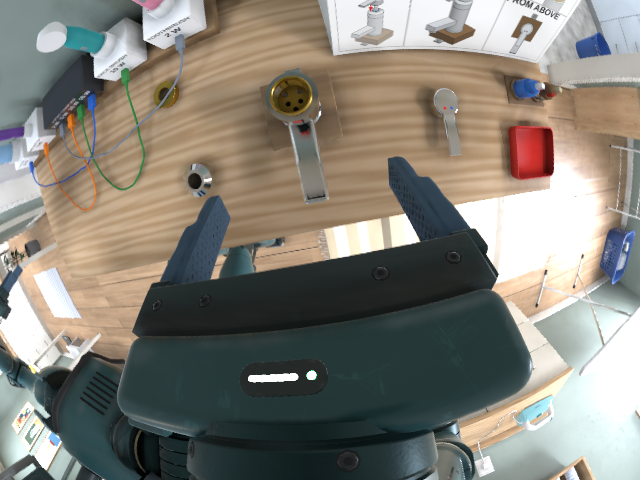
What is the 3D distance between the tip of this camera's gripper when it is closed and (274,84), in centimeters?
13.7

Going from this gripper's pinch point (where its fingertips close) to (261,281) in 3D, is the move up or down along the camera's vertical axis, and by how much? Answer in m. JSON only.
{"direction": "down", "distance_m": 0.044}

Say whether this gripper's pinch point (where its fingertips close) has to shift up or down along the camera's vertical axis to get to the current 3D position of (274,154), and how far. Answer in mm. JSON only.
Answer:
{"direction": "up", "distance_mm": 99}

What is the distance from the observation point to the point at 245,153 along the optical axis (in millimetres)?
355

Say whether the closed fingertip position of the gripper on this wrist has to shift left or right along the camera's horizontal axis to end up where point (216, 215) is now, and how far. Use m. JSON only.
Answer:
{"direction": "left", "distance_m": 0.052}

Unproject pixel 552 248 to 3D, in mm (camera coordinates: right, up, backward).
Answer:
(1860, -68, -1330)

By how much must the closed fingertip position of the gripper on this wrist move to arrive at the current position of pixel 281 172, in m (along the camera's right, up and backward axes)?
(-0.049, 0.072, -0.218)

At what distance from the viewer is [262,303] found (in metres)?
0.061

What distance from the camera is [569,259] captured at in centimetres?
136.6

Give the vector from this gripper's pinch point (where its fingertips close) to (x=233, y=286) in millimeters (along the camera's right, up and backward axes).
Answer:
(-15, -46, 81)

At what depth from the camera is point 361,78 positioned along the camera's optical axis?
30.9cm

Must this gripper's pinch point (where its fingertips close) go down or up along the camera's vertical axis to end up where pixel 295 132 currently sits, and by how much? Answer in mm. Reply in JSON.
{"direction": "up", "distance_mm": 95}

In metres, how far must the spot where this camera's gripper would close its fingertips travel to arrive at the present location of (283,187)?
0.237

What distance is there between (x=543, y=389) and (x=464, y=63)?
1.426 meters

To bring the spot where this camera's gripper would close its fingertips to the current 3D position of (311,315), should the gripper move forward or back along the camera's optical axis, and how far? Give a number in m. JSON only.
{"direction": "back", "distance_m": 0.093}

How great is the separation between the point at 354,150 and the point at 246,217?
0.205 metres

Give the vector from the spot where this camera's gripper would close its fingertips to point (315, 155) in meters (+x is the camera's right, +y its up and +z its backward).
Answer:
(0.005, 0.067, -0.127)

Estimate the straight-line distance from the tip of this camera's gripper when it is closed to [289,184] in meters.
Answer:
0.234

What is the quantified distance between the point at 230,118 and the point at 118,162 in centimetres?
26.3

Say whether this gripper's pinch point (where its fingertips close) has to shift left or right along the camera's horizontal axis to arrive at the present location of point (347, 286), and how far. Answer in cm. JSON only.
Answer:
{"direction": "right", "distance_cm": 1.7}
